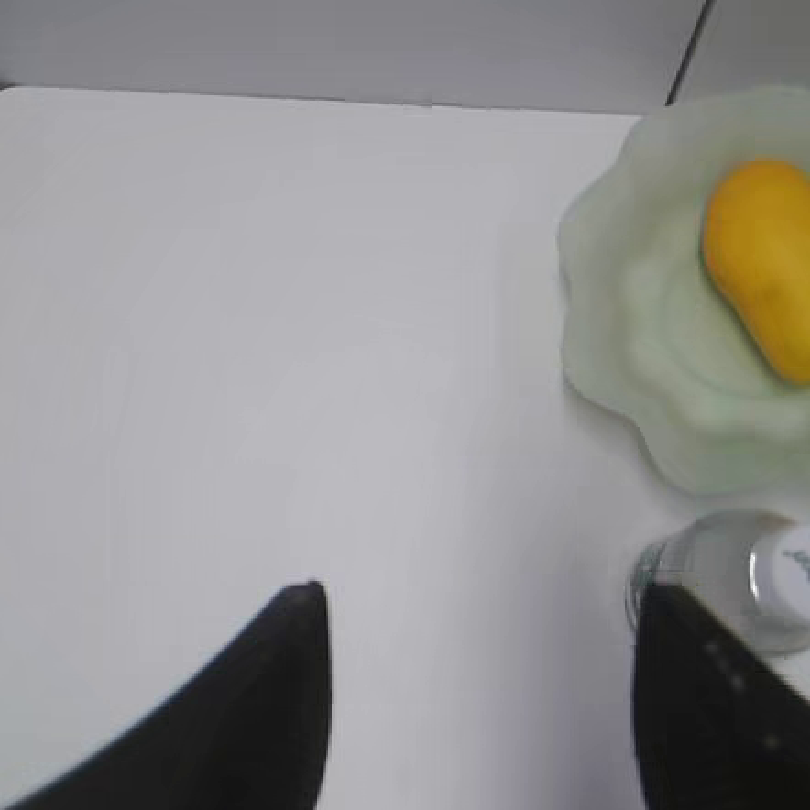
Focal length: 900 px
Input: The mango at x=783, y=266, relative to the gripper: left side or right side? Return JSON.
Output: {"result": "right"}
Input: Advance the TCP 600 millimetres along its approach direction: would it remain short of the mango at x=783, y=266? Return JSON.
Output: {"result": false}
